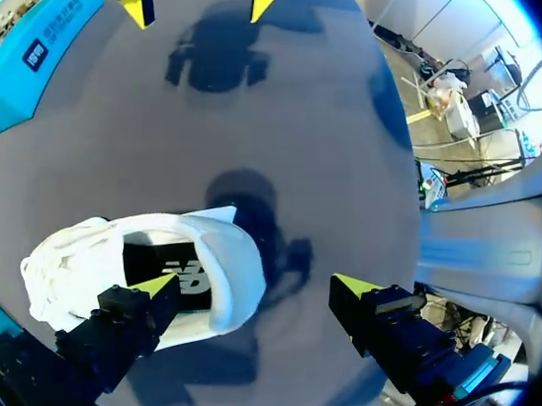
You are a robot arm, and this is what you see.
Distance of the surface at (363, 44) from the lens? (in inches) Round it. About 11 inches.
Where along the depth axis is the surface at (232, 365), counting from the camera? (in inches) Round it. 7 inches from the camera.
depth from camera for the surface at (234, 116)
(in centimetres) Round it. 21 centimetres.
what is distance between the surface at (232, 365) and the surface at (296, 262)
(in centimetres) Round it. Roughly 14 centimetres in a straight line.
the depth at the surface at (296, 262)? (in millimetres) 208 millimetres or so.
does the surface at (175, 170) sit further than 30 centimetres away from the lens no
